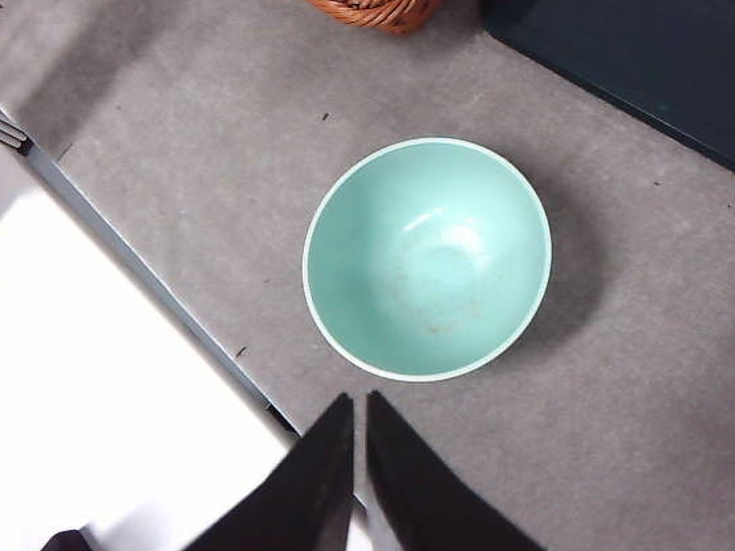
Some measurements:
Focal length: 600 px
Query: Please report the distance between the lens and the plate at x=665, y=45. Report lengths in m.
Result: The plate at x=665, y=45 sits about 0.322 metres away.
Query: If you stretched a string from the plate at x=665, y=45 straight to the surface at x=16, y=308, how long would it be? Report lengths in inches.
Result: They're about 17.5 inches apart.
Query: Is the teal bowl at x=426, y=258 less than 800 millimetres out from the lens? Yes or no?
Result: Yes
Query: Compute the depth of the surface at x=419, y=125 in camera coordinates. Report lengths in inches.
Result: That's 14.2 inches.
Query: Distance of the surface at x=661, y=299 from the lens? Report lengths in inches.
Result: About 11.7 inches from the camera.
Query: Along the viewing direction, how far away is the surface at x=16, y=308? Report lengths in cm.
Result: It's about 42.1 centimetres away.
